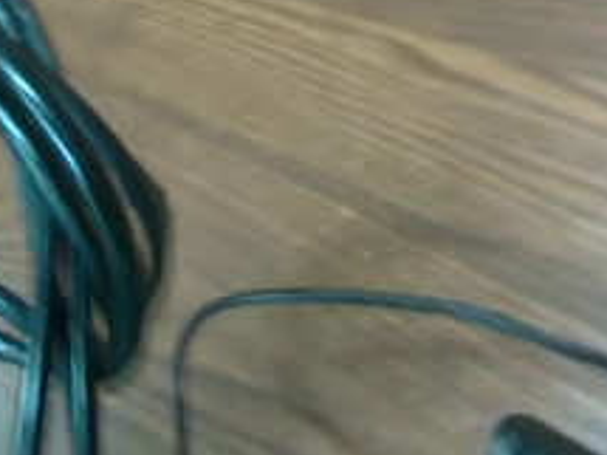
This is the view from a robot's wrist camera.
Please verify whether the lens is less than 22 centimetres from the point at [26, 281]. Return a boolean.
False
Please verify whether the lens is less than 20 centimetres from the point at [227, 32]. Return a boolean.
False
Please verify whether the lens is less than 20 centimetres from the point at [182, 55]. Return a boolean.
False
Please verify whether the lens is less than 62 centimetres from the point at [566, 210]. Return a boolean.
True
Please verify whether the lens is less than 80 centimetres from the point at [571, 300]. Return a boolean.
True
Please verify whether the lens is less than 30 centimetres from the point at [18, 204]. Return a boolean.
False
